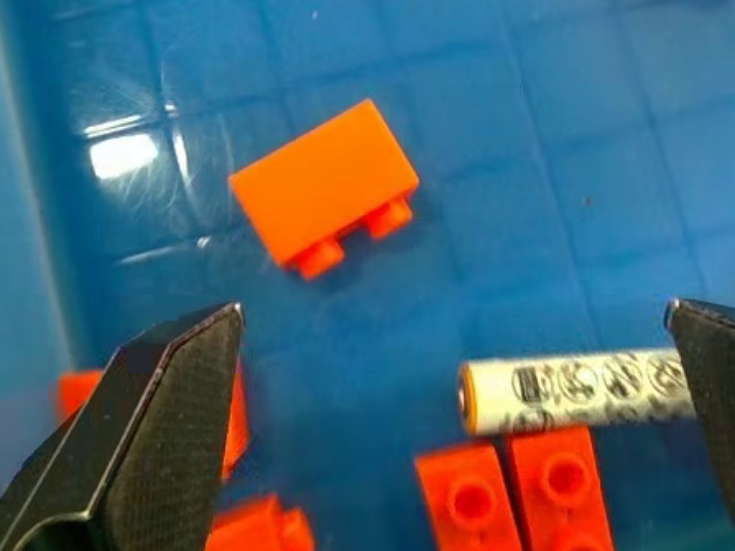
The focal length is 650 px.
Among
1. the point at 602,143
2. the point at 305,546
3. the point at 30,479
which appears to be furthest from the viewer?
the point at 602,143

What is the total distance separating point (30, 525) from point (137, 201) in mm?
91

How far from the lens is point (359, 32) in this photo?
0.143 meters

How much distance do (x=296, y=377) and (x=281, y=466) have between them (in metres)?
0.018

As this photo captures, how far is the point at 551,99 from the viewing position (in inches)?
5.79

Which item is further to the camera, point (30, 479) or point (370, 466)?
point (370, 466)

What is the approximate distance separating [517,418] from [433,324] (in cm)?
2.6

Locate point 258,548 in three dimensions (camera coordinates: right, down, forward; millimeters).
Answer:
(-20, 49, 117)

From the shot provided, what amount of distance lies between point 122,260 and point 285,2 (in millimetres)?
67

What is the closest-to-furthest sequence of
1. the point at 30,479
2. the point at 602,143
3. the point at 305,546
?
the point at 30,479
the point at 305,546
the point at 602,143

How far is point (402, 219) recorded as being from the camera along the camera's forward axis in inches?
5.30

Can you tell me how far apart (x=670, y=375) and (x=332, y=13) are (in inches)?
4.15

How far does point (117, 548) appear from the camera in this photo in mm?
59

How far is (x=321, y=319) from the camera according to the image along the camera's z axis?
136 mm

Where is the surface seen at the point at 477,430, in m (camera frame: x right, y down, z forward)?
(0.022, 0.030, 0.128)

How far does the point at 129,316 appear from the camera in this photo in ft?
0.437

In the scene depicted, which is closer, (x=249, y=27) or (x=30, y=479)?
(x=30, y=479)

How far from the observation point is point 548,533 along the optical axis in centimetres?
12.7

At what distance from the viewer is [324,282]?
137 mm

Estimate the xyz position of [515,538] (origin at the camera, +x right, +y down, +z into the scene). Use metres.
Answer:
(0.029, 0.051, 0.126)

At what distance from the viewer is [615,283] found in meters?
0.145

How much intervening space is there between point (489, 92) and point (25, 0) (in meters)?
0.103
